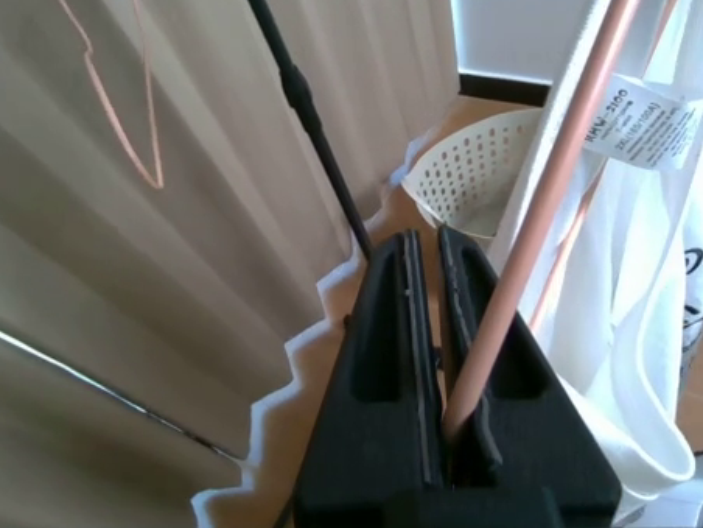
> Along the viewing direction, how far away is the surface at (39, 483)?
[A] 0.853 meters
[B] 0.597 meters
[A] 0.853 meters
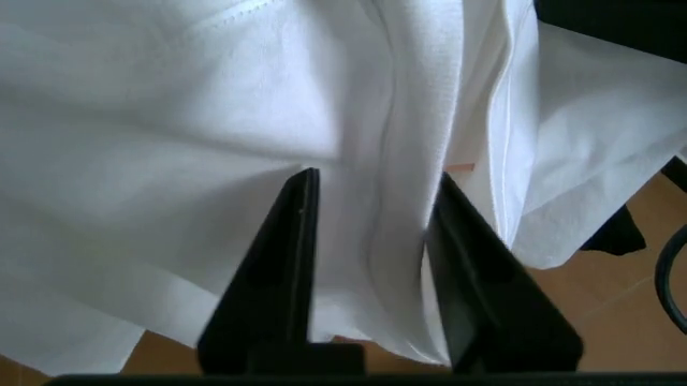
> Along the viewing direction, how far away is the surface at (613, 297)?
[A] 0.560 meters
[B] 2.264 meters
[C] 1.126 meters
[C] 1.126 meters
